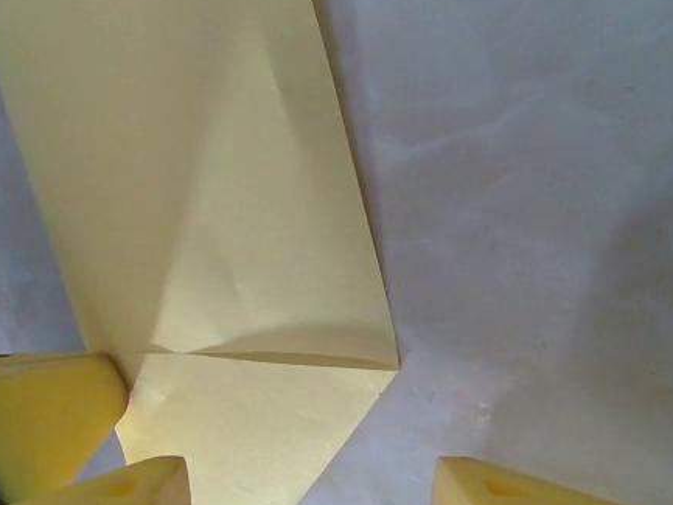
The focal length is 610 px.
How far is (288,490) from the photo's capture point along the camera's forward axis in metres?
0.13

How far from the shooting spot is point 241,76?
0.362ft

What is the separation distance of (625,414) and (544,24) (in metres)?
0.05

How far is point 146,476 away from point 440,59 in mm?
69

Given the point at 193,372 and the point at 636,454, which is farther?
the point at 193,372

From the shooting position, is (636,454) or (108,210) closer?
(636,454)

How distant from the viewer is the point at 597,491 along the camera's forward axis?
86 millimetres

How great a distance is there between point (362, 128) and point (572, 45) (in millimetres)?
34

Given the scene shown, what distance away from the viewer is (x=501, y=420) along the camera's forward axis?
0.09 m

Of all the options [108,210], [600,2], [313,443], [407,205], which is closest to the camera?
[600,2]

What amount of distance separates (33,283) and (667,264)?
193 mm

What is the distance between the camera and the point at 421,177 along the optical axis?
0.300 feet

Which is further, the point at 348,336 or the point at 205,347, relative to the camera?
the point at 205,347

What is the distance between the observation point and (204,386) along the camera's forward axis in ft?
0.47

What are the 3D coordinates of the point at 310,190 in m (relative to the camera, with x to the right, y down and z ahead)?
(-0.005, -0.011, 0.107)

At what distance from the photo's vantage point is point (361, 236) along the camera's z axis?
10.2 centimetres

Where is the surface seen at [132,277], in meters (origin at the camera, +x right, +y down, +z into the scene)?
(-0.051, 0.006, 0.150)

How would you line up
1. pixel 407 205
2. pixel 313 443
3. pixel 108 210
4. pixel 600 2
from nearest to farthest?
pixel 600 2, pixel 407 205, pixel 313 443, pixel 108 210

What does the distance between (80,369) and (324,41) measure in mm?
98

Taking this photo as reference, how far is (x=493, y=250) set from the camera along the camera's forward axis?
87 millimetres

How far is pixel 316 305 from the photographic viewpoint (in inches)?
4.47

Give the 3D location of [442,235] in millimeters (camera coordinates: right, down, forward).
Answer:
(16, -3, 92)
